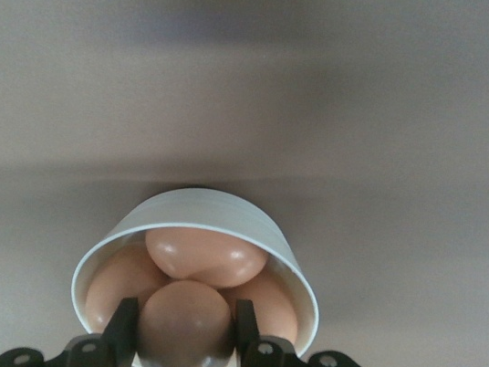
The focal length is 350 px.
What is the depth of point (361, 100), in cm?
15.0
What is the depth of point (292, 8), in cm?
13.3
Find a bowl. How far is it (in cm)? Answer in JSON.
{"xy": [192, 204], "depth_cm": 15.7}
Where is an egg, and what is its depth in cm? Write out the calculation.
Position in the image: (184, 329)
Opposite edges: (139, 335), (231, 335)
Span in the image = 231 - 139 = 92 px
Physical span ≈ 3.7 cm
Depth = focal length × physical span / span in the image = 350 × 3.7 / 92 = 14.1 cm
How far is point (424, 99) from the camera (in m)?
0.147
